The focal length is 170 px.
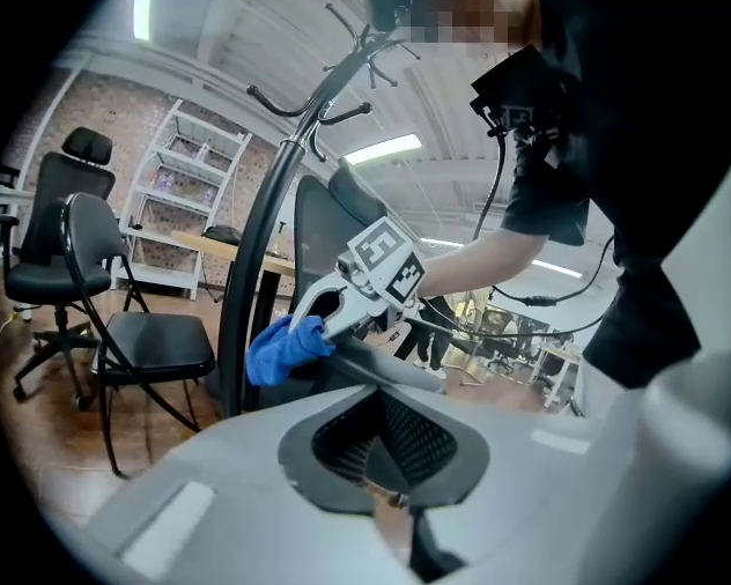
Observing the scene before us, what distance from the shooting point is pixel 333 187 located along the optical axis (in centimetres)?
50.0

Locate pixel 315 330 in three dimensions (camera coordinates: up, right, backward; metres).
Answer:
(-0.040, -0.053, -0.180)

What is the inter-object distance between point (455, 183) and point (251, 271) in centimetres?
332.7

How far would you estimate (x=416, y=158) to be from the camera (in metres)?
2.251

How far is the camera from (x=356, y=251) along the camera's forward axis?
180 millimetres

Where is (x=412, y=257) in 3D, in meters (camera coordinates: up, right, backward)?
(0.037, 0.049, -0.179)

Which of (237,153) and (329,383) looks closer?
(329,383)

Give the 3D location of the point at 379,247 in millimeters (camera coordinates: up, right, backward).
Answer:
(47, 15, -180)

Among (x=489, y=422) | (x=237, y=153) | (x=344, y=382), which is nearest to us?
(x=489, y=422)

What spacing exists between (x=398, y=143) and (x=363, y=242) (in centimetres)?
202.8

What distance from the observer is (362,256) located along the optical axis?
0.179 meters

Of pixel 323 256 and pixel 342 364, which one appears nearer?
pixel 342 364

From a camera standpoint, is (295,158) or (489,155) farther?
(489,155)

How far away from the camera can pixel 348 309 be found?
0.663 ft

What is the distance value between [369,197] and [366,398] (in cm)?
72.5

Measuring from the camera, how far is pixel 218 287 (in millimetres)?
1937

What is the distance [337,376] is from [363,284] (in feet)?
0.424

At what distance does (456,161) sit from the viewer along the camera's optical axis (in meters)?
2.010

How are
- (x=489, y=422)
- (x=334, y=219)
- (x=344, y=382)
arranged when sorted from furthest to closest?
1. (x=334, y=219)
2. (x=344, y=382)
3. (x=489, y=422)

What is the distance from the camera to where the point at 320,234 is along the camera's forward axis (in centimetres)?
49.5

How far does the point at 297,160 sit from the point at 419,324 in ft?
2.213

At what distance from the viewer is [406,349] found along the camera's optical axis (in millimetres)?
773

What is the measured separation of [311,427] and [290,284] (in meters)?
3.352
